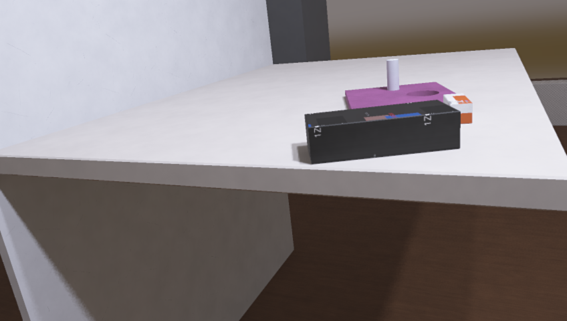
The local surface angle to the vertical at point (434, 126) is 0 deg.
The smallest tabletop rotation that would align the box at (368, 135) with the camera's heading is 89 deg.
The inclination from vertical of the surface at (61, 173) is 0 deg.
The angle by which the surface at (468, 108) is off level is 90 deg.
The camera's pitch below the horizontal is 18 deg.
